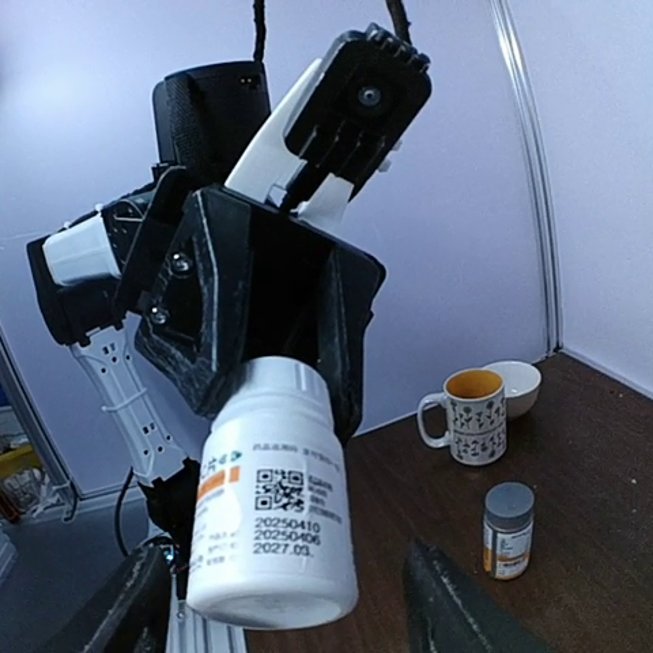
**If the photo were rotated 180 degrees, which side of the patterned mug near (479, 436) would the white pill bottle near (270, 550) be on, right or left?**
right

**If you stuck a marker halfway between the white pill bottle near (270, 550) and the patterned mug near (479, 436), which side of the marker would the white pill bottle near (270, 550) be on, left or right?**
left

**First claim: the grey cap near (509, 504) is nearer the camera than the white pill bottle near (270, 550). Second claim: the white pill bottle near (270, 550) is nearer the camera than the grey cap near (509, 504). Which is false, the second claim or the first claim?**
the first claim

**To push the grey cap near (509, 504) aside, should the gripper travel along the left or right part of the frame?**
right

